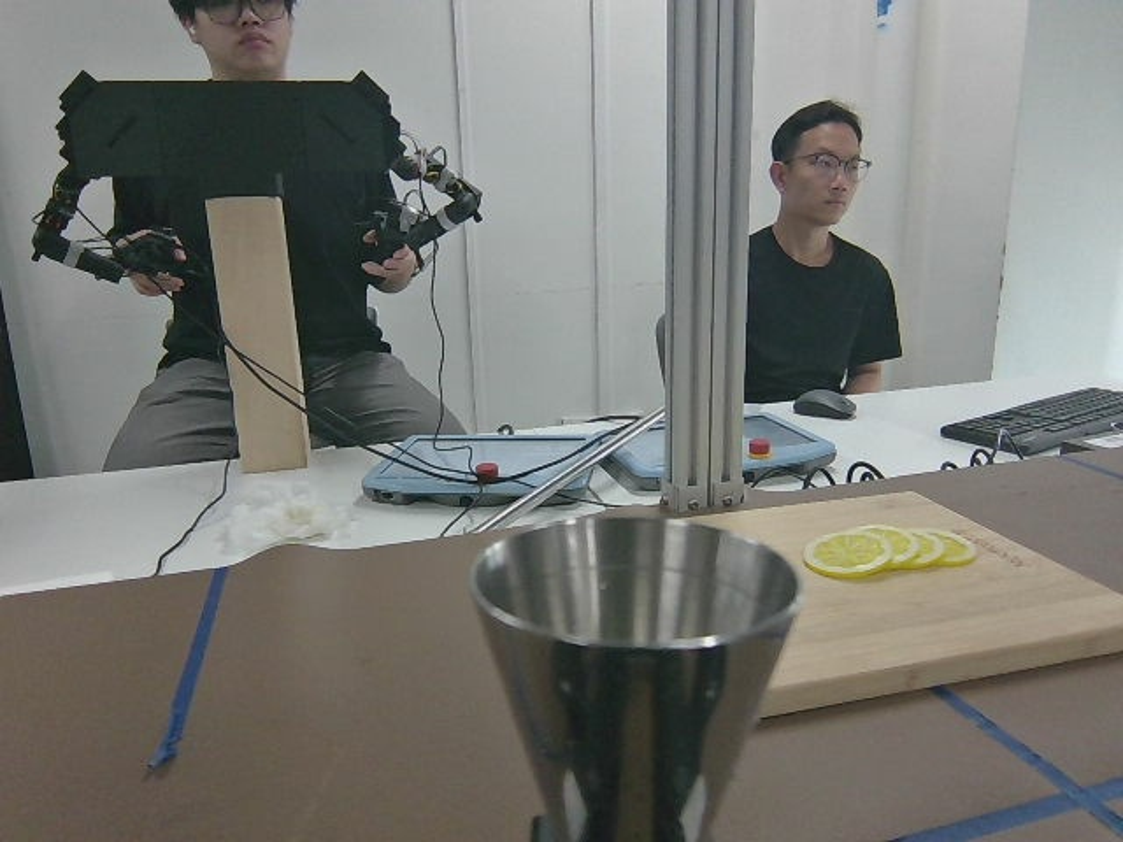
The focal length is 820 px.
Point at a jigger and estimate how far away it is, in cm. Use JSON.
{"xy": [660, 723], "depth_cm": 18.1}
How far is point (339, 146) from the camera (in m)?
1.134
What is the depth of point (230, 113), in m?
1.087
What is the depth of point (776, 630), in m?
0.186
